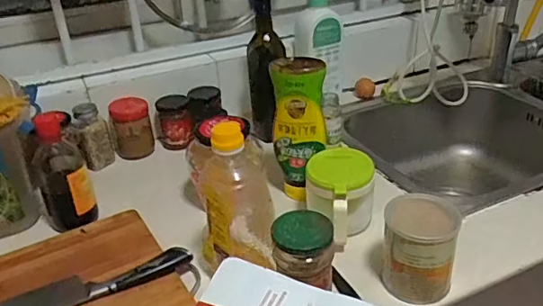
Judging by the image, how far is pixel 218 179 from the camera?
0.563 meters

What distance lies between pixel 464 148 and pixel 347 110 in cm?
33.0

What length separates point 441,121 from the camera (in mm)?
1163

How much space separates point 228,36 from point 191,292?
58.2 centimetres

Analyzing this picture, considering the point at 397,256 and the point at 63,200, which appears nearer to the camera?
the point at 397,256

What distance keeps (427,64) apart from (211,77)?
1.777ft

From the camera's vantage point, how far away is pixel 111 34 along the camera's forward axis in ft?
3.196

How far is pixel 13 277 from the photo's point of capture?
0.657 meters

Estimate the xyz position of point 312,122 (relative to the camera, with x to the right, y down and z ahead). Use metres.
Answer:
(0.060, -0.044, 0.733)

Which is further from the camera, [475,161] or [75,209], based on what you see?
[475,161]

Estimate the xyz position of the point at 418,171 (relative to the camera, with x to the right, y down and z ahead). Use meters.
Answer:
(0.358, 0.045, 1.220)

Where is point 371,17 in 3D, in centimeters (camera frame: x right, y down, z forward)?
(23.5, -31.8, 117.5)

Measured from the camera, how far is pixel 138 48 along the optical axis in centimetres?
100.4

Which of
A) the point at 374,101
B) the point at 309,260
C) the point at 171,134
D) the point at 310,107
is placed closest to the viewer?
the point at 309,260

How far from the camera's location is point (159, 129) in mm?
951

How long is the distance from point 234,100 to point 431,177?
0.530m

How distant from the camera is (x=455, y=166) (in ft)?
3.958

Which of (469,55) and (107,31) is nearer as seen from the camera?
(107,31)

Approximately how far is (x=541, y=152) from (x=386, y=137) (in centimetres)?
34.2

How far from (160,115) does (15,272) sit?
0.384 meters

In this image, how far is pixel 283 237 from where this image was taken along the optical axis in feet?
1.701

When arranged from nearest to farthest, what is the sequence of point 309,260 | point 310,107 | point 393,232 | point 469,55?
point 309,260, point 393,232, point 310,107, point 469,55

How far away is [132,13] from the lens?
96.9 centimetres
